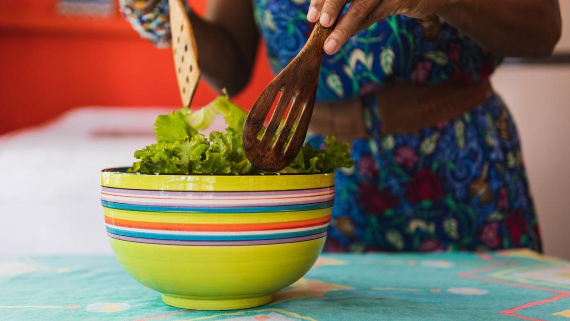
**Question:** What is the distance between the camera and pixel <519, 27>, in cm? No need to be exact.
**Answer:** about 110 cm

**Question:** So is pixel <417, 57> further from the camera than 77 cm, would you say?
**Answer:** yes

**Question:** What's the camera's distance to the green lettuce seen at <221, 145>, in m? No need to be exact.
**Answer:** about 0.87 m

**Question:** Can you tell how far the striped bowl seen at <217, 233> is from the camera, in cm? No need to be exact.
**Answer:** about 81 cm

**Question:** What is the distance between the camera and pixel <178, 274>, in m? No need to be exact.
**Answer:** about 0.82 m

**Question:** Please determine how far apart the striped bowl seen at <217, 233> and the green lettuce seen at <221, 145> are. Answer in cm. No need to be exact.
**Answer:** about 11 cm

